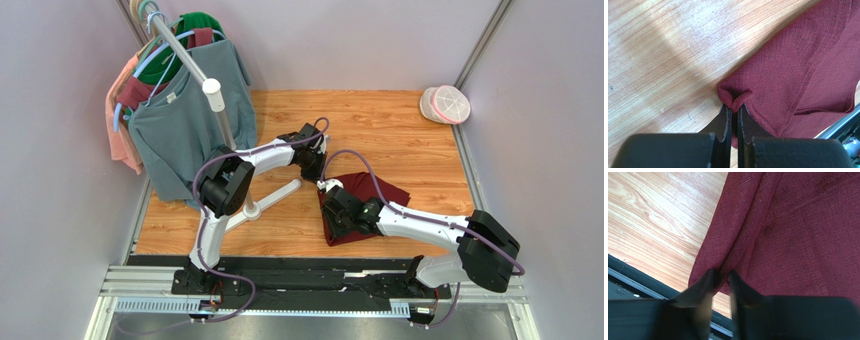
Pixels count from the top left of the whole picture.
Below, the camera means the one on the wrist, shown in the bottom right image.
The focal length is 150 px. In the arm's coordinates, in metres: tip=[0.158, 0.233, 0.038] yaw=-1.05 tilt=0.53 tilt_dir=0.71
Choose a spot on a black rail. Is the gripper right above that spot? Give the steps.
Black rail: at (615, 273)
Where the gripper would land: (720, 272)
Offset right in the picture ≈ -0.152 m
Offset up in the picture ≈ -0.027 m
Picture right, in the arm's axes = (cos(yaw), sin(yaw)) = (cos(-1.05), sin(-1.05)) = (0.498, -0.867)
Picture up, in the arm's axes = (-sin(yaw), cos(yaw)) = (0.867, 0.498)
Move = offset right × picture right + offset up × picture up = -0.152 × (0.498, -0.867) + (-0.027) × (0.867, 0.498) = (-0.099, 0.118) m
New position = tip + move = (0.158, 0.233) + (-0.099, 0.118) = (0.059, 0.351) m
Length of the move = √((-0.099)² + 0.118²) = 0.154 m
Lined up (within 0.02 m)? 0.154 ≥ 0.02, so no
